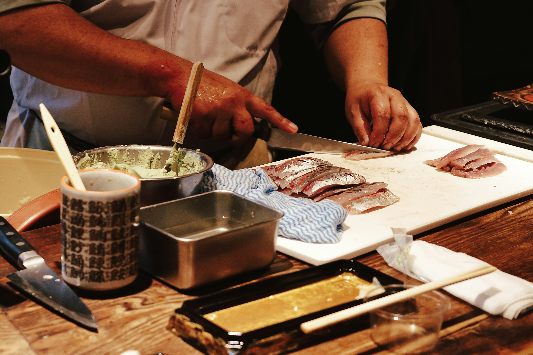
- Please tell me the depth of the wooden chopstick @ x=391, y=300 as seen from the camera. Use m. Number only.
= 0.610
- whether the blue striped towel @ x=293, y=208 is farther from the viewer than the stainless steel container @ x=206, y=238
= Yes.
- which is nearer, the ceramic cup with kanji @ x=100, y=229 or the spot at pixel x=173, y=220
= ceramic cup with kanji @ x=100, y=229
